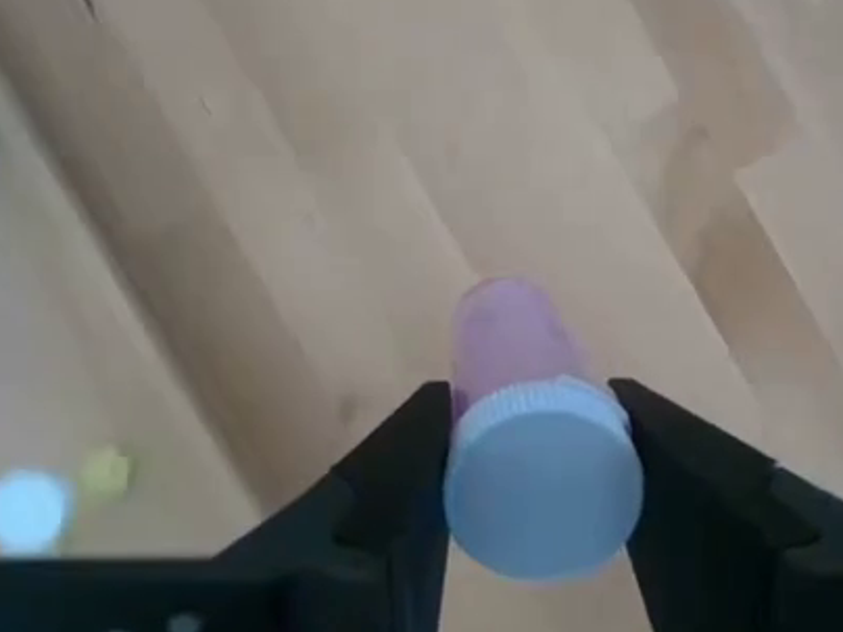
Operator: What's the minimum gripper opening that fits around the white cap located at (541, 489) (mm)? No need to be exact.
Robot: 25 mm
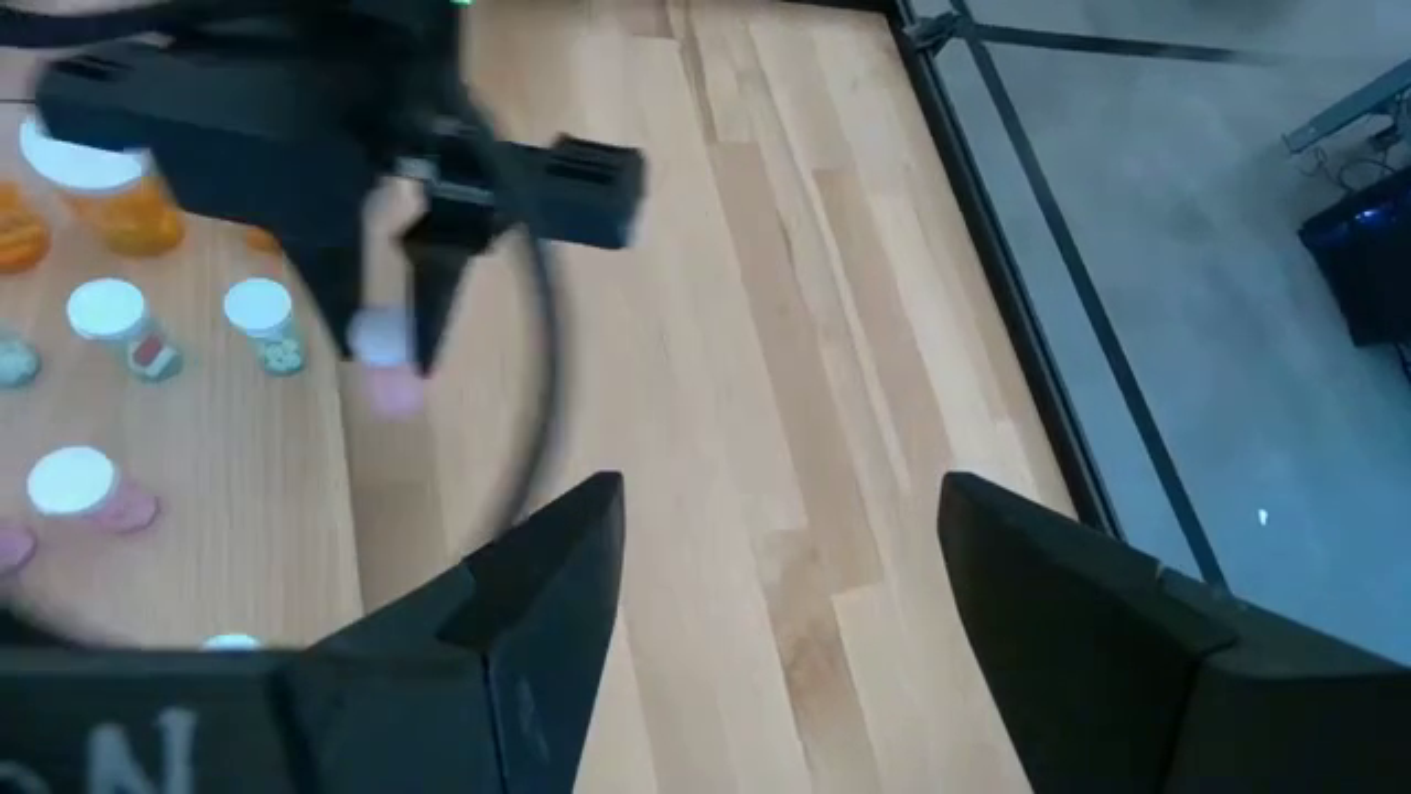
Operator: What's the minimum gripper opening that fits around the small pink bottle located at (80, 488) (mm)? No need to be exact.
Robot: 27 mm
